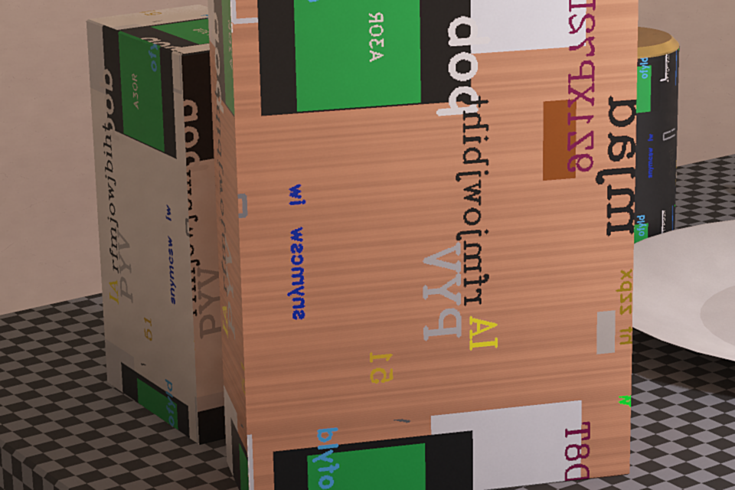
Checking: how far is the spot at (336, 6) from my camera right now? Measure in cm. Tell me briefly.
Looking through the camera, the spot at (336, 6) is about 82.2 centimetres away.

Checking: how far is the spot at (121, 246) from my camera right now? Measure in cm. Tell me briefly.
Looking through the camera, the spot at (121, 246) is about 98.1 centimetres away.

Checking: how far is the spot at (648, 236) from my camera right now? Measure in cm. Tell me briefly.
Looking through the camera, the spot at (648, 236) is about 116.7 centimetres away.

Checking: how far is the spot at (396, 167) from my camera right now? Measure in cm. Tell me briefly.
Looking through the camera, the spot at (396, 167) is about 84.6 centimetres away.

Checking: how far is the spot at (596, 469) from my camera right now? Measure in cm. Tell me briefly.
Looking through the camera, the spot at (596, 469) is about 90.4 centimetres away.

